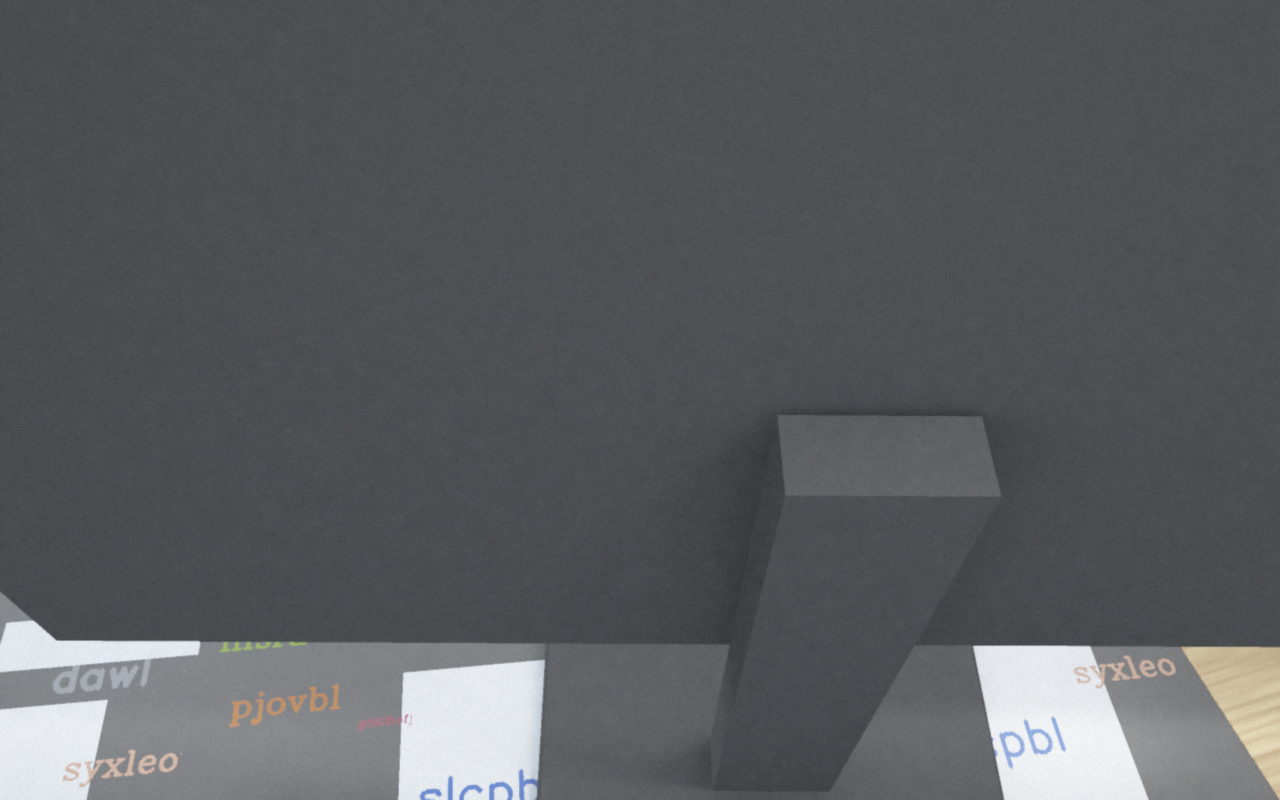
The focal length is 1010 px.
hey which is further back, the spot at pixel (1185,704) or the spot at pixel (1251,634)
The spot at pixel (1185,704)
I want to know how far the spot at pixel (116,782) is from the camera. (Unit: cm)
48.3 centimetres
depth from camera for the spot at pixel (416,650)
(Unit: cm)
52.4 centimetres
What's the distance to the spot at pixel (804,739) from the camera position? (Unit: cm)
41.3 centimetres
